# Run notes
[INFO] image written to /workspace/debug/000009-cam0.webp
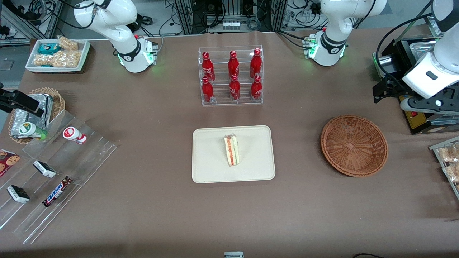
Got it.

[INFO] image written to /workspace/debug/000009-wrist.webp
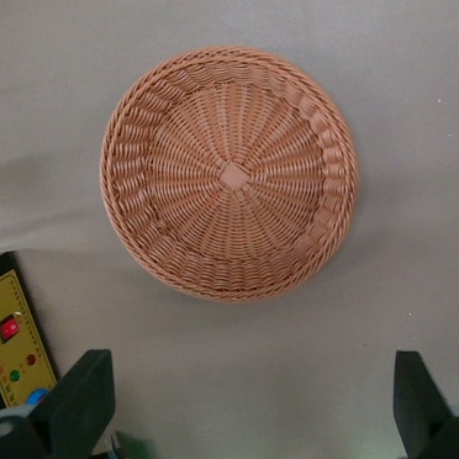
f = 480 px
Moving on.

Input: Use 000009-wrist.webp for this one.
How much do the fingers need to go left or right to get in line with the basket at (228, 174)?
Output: 6.4 cm left
